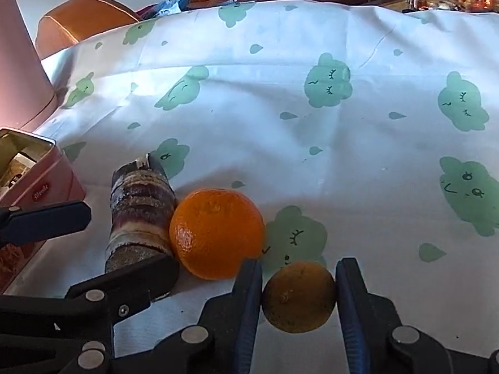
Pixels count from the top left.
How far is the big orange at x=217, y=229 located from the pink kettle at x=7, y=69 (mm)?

367 mm.

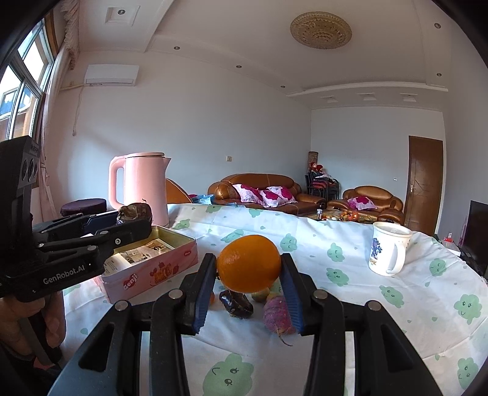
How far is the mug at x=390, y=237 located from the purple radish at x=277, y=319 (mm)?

272 mm.

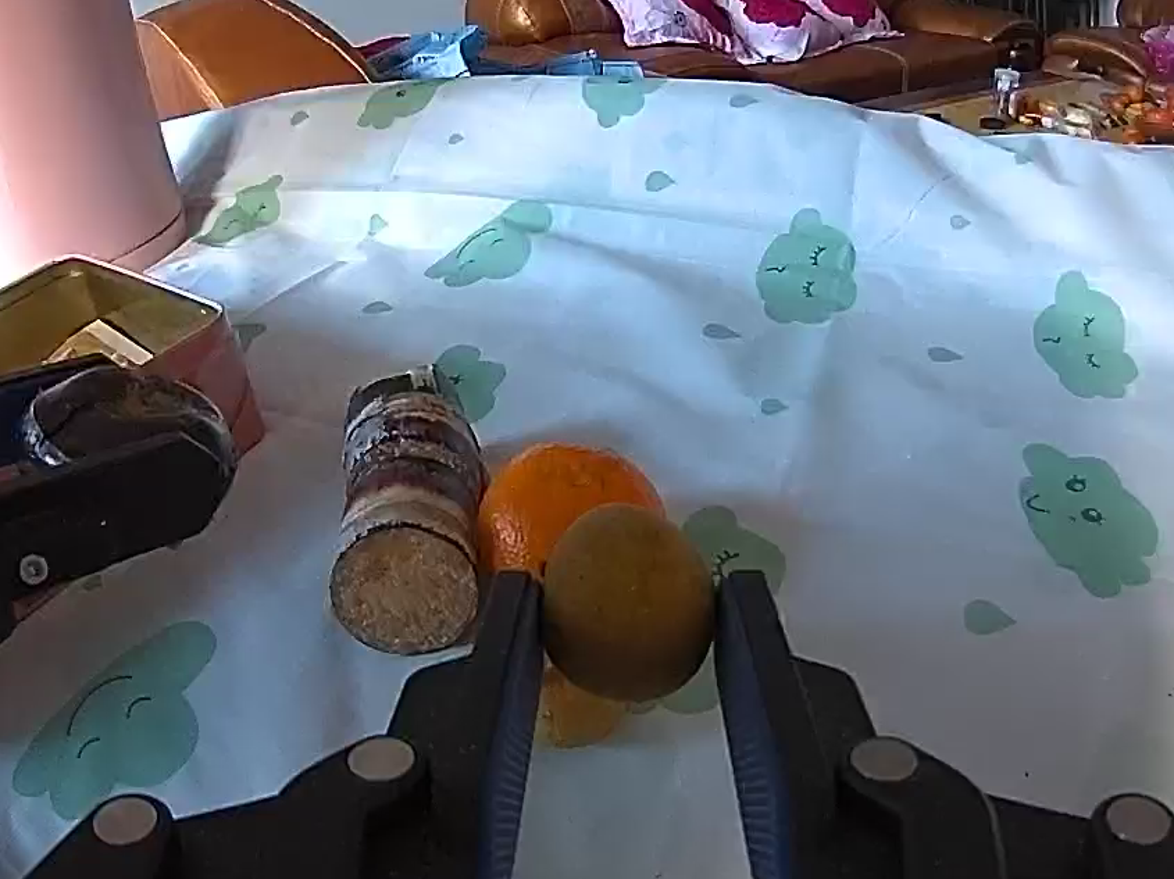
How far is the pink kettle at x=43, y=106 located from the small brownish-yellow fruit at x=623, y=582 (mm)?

420 mm.

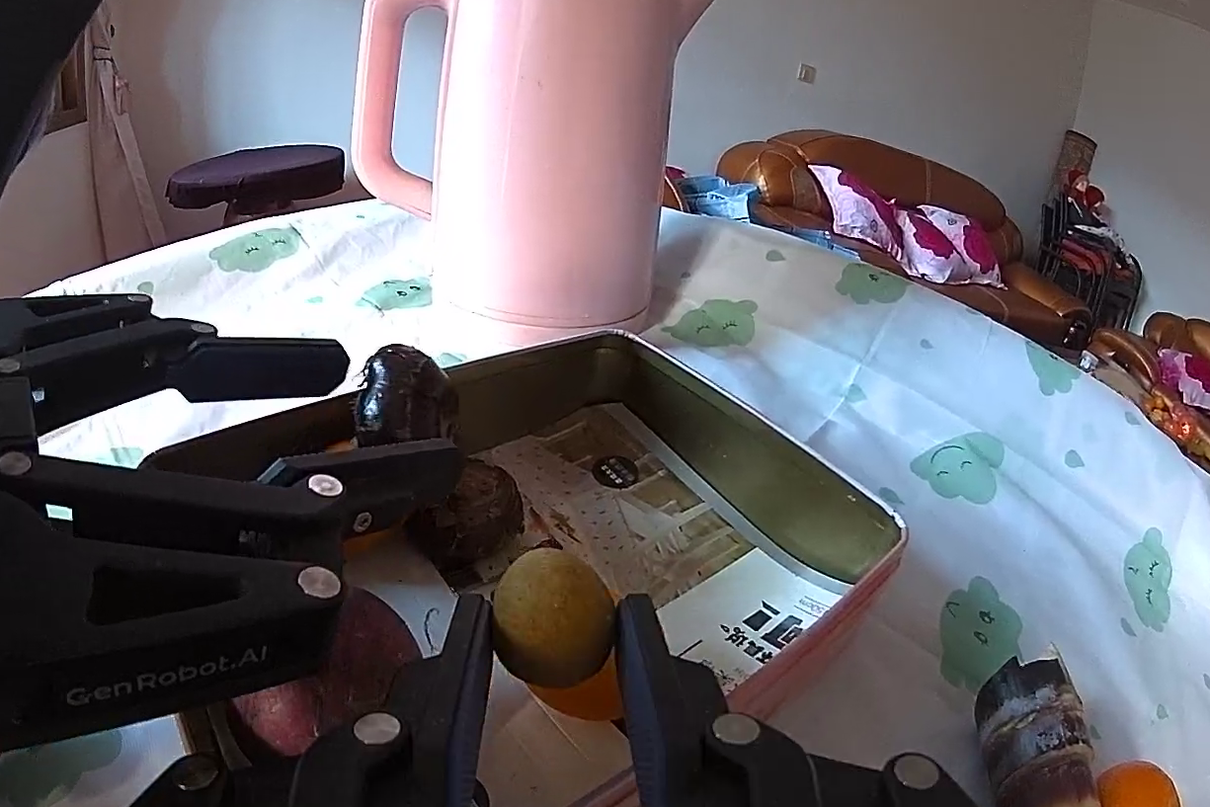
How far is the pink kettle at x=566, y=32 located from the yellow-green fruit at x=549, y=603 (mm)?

263 mm.

